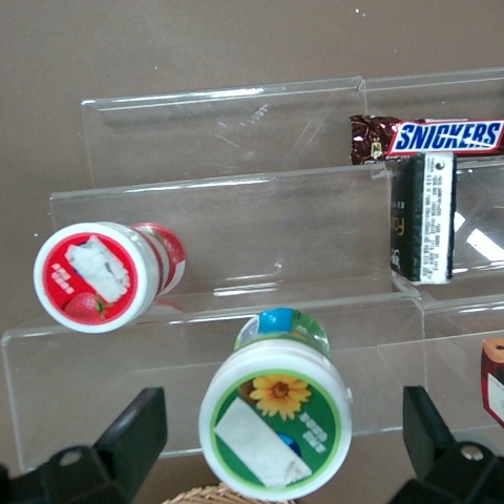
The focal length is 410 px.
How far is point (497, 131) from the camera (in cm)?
31.9
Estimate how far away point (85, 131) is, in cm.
35.2
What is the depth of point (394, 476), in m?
0.389
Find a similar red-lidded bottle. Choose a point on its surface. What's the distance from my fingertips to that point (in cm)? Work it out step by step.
Where the fingertips would meet: pixel (286, 391), depth ≈ 15.5 cm
Similar red-lidded bottle: pixel (100, 272), depth ≈ 19.3 cm
Ahead = object depth - fingertip depth = 19.3 - 15.5 = 3.8 cm
Right of the fingertips ≈ -9.1 cm
Down from the fingertips ≈ -4.4 cm
Distance = √(ahead² + right² + down²) = √(3.8² + (-9.1)² + (-4.4)²) = 10.8 cm
